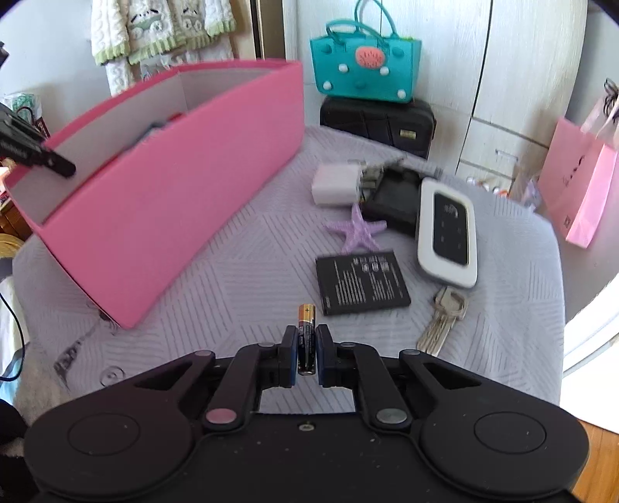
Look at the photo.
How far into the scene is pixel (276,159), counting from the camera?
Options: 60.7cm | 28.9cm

28.9cm

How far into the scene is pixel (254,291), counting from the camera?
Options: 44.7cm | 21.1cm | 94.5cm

21.1cm

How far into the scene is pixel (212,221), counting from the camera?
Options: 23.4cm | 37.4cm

23.4cm

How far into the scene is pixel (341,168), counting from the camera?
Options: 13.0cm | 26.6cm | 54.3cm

26.6cm

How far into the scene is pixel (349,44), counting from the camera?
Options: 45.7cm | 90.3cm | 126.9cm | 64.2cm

64.2cm

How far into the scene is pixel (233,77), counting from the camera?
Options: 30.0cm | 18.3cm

30.0cm

